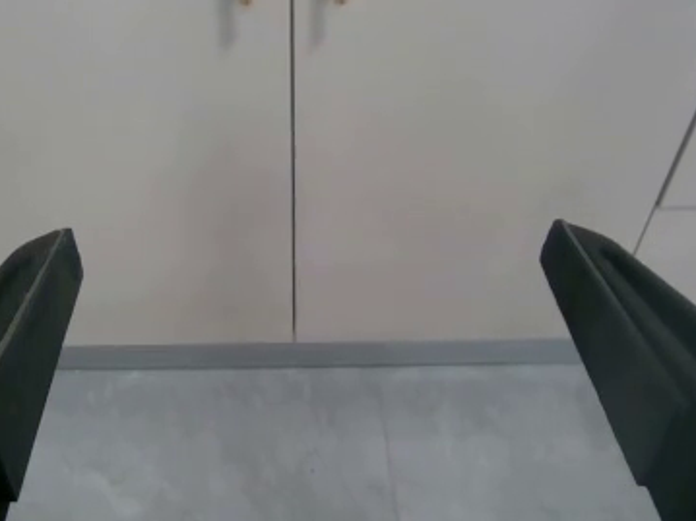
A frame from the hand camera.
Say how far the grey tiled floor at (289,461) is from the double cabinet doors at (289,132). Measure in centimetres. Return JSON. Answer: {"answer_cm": 44.3}
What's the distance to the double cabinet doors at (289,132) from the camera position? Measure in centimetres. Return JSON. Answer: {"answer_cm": 63.6}
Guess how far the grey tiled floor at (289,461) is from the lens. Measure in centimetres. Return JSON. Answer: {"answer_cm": 82.8}
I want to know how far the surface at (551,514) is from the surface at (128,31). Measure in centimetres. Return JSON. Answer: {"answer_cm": 73.7}
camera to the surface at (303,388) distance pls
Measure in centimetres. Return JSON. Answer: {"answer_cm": 91.9}
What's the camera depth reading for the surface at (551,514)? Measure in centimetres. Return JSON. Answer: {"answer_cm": 80.8}
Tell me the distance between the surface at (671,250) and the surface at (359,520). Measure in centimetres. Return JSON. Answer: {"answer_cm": 49.8}
